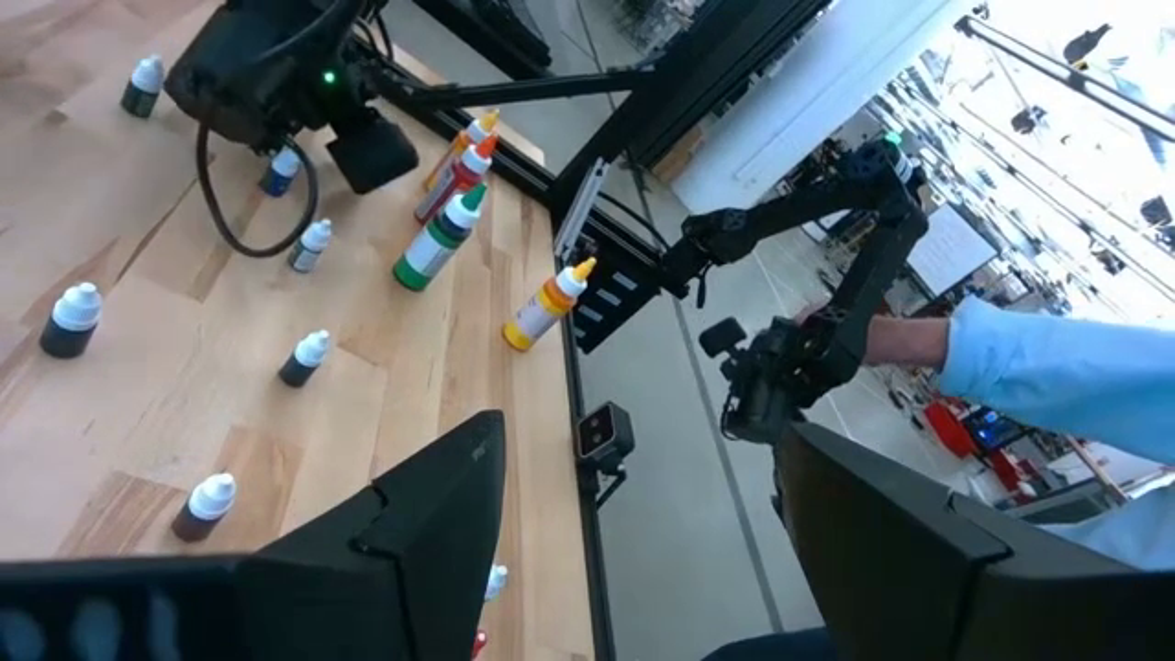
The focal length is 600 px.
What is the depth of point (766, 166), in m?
3.630
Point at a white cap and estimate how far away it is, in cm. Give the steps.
Location: (210, 502)
Endpoints: (195, 516), (232, 478)
Apparent span = sqrt((232 - 195)**2 + (516 - 478)**2) = 53 px
True span ~ 2.4 cm
Distance = focal length * true span / apparent span = 600 * 2.4 / 53 = 27.2 cm
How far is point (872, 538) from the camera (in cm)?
7.6
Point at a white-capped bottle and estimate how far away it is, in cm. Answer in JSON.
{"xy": [70, 324], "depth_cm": 28.9}
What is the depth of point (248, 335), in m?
0.379
